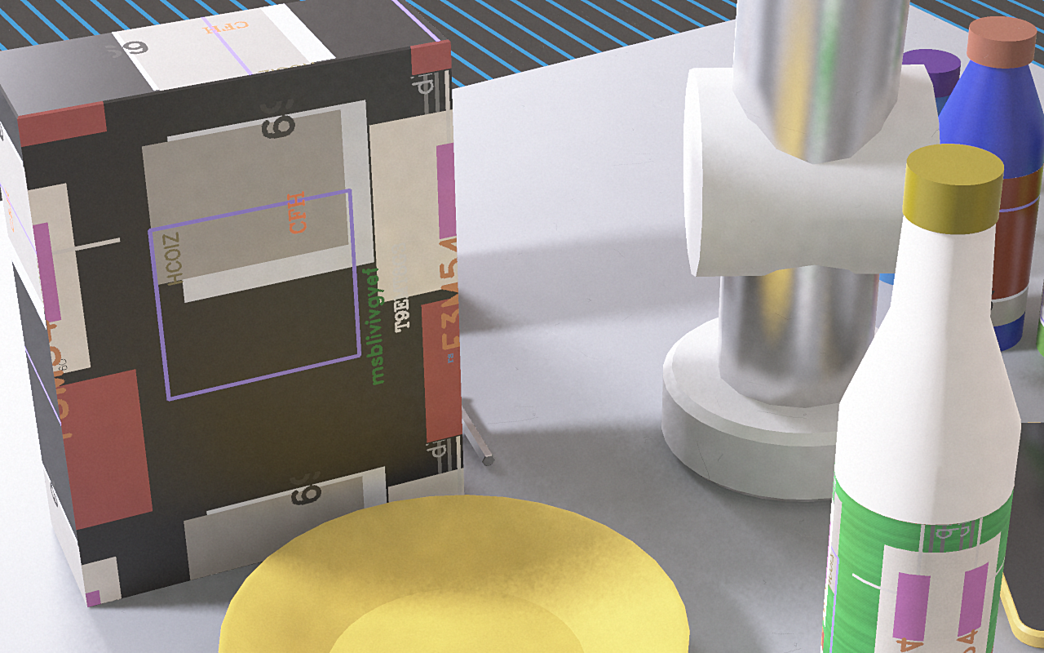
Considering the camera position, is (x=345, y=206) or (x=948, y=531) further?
(x=345, y=206)

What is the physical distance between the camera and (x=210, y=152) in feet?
2.524

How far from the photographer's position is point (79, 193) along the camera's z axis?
755 millimetres

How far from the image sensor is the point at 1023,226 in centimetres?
97.4

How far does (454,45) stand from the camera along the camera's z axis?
11.481 feet

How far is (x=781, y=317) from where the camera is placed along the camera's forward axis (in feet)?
2.882

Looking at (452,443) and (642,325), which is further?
(642,325)

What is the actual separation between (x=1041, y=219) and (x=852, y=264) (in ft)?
0.975

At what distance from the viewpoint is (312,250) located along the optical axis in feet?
2.645

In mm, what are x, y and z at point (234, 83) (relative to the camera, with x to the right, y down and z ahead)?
(-104, -88, 761)

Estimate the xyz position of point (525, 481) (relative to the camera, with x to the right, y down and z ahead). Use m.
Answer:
(0.002, 0.067, 0.915)

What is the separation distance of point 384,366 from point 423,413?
0.031m

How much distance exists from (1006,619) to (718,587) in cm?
11.4

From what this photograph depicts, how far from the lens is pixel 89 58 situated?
0.777 m

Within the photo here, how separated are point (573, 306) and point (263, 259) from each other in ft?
0.912

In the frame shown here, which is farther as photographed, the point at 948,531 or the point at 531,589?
the point at 531,589

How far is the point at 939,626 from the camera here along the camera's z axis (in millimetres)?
708

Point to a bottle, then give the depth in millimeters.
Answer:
(927, 433), 674 millimeters
